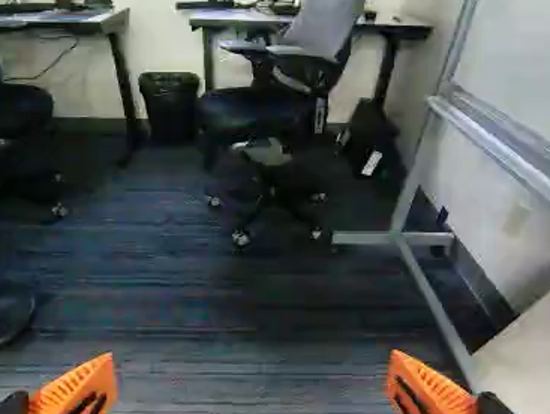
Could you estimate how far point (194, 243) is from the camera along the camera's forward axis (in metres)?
1.62

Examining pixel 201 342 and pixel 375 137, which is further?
pixel 375 137

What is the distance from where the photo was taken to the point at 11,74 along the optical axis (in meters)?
2.45

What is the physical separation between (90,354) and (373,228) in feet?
4.58

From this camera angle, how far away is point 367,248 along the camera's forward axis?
5.518 ft

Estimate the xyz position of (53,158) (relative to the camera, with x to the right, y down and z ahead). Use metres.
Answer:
(-1.413, -0.308, 2.254)

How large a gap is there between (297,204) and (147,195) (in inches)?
32.21

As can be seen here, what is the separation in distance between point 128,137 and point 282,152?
1.41 meters

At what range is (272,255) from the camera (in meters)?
1.59

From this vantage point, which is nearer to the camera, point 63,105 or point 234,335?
point 234,335

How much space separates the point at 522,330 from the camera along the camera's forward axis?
101.4cm

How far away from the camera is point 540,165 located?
0.86 m

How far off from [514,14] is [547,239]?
0.64m

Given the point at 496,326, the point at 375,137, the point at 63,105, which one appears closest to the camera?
the point at 496,326

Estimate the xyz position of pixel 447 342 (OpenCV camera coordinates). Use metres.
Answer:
(0.607, 0.478, 1.234)

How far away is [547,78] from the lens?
89.1cm

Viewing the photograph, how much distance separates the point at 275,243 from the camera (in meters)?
1.67

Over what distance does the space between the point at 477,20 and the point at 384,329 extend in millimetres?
986

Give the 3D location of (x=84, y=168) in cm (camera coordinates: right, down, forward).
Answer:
(-116.5, -23.1, 217.0)

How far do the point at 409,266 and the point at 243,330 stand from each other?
0.72 metres

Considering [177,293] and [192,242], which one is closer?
[177,293]

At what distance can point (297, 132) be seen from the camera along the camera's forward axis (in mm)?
1463

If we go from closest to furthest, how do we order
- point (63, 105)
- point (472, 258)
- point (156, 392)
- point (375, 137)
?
point (156, 392) < point (472, 258) < point (375, 137) < point (63, 105)
